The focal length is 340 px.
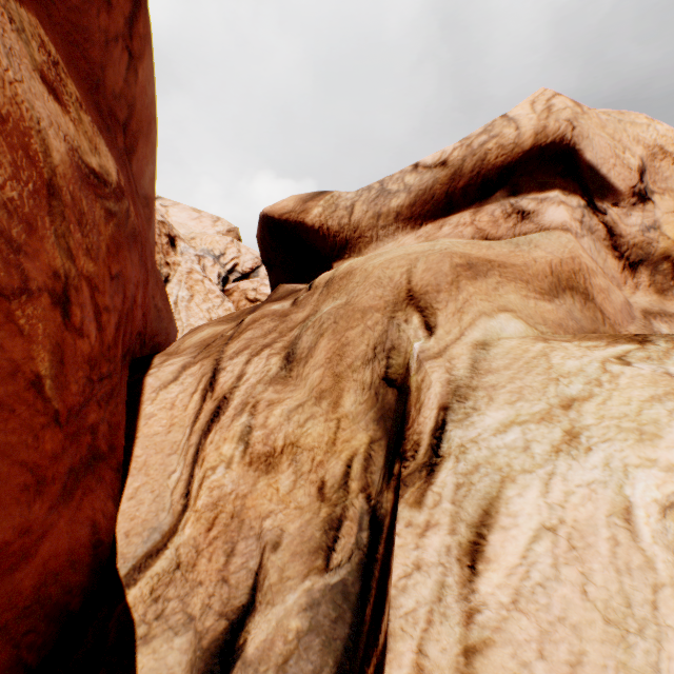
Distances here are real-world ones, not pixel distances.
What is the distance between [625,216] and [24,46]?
8.41 m

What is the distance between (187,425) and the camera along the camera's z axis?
474 cm

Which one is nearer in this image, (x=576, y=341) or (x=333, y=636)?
(x=333, y=636)

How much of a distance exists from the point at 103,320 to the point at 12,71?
2349 mm

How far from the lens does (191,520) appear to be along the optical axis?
396 cm

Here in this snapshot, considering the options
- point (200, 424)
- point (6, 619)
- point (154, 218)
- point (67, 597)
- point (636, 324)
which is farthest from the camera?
point (154, 218)

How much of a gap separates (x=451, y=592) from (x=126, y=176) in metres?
6.67

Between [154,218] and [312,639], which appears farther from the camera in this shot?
[154,218]

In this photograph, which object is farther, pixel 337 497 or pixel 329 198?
pixel 329 198

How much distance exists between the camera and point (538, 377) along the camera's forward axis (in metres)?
3.15

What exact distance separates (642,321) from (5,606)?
26.2 ft

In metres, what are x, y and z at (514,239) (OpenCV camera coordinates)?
(2.84, -1.56, 5.39)

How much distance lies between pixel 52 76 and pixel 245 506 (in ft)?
16.7

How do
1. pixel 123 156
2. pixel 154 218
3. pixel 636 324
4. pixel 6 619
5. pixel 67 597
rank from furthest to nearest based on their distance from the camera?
pixel 154 218 → pixel 123 156 → pixel 636 324 → pixel 67 597 → pixel 6 619

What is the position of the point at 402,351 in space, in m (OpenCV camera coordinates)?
(0.79, 0.17, 4.06)

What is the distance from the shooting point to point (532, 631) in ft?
5.73

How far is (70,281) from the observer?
324cm

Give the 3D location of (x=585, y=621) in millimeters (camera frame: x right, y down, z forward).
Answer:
(1261, 1448, 1713)

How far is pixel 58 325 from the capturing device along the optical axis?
308cm

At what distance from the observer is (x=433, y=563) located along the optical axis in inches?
85.3

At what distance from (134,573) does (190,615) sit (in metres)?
0.79

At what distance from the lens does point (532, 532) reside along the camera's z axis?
2.09m

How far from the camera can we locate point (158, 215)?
30.3 m
